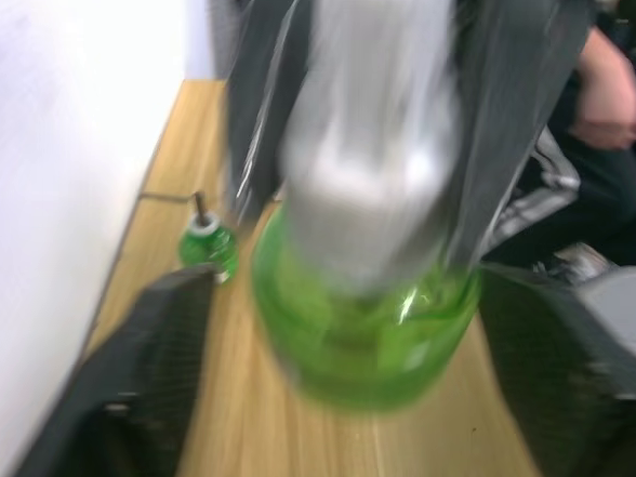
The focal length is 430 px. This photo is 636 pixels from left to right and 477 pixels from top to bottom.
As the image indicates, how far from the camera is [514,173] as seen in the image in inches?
2.68

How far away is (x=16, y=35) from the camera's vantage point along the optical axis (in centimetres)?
30.6

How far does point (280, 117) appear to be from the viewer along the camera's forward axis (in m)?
0.067

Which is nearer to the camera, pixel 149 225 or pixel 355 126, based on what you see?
pixel 355 126

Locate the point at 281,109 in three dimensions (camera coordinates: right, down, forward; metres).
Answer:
(-0.006, -0.020, 0.066)

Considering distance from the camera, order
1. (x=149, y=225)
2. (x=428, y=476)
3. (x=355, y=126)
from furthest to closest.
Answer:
(x=149, y=225) → (x=428, y=476) → (x=355, y=126)

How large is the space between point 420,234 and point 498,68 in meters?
0.026

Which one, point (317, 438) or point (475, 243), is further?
point (317, 438)

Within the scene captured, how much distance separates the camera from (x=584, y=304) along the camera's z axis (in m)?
0.073

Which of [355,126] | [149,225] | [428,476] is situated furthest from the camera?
[149,225]

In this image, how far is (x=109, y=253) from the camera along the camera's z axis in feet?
1.376

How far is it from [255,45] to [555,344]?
2.65 inches

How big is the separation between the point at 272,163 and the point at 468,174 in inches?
1.19

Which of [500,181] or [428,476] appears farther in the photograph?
[428,476]

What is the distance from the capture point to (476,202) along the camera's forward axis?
0.066 m

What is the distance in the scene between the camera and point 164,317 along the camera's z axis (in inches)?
2.76

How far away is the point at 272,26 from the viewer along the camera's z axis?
0.214 ft

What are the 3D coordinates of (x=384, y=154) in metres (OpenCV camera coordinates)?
(0.009, -0.011, 0.057)

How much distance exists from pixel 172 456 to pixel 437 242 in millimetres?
56

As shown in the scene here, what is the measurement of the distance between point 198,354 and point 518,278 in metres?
0.062

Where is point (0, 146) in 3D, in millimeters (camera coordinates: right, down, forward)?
(-218, -63, 285)

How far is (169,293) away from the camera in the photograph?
0.076 m

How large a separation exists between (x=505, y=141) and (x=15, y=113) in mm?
350
